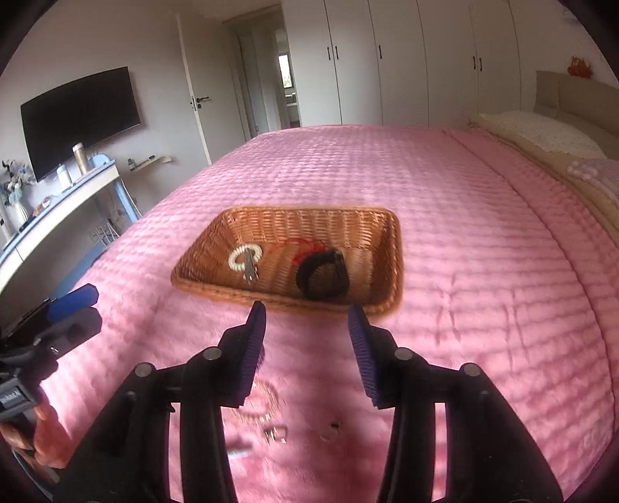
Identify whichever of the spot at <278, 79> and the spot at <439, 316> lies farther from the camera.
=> the spot at <278, 79>
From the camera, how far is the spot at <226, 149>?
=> about 2.38 m
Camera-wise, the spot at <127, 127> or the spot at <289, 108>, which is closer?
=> the spot at <127, 127>
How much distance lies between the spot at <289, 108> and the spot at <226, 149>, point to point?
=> about 2.28 m
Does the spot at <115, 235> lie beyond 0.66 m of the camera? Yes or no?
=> yes
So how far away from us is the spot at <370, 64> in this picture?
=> about 1.43 m
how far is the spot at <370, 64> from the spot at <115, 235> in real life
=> about 2.32 m
